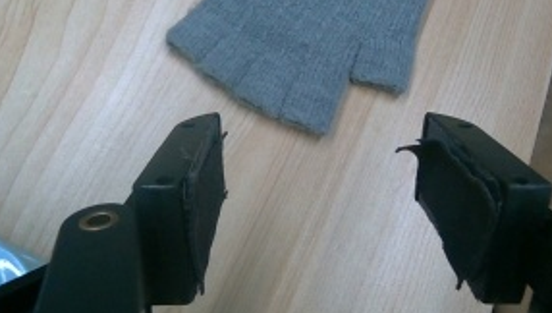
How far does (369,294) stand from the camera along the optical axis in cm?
18.0

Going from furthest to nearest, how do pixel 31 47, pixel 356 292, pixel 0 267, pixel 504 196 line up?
pixel 31 47 > pixel 356 292 > pixel 0 267 > pixel 504 196

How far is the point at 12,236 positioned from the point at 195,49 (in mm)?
116

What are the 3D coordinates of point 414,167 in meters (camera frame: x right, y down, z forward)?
(0.067, 0.005, 0.199)

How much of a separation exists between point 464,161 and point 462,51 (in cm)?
16.1

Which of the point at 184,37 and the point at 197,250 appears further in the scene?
the point at 184,37

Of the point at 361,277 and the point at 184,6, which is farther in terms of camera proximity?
the point at 184,6

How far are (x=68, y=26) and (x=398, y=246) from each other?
193mm

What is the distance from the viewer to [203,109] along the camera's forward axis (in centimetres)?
20.3

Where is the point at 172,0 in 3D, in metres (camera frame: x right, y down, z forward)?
(-0.054, -0.082, 0.221)

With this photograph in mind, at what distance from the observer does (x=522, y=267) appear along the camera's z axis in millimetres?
78

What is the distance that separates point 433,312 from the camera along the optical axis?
18.0 centimetres

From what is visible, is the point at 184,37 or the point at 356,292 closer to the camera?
the point at 356,292

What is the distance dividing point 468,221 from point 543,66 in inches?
7.33

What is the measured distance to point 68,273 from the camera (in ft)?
0.21

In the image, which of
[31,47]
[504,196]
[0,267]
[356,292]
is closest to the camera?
[504,196]

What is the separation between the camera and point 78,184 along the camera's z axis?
0.618 feet

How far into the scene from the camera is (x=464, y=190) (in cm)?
8.5

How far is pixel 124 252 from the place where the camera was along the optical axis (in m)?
0.07

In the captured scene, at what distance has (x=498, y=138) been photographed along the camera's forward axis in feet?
0.68

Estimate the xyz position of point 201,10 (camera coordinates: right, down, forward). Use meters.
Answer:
(-0.038, -0.075, 0.216)

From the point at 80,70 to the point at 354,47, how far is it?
13.7 centimetres
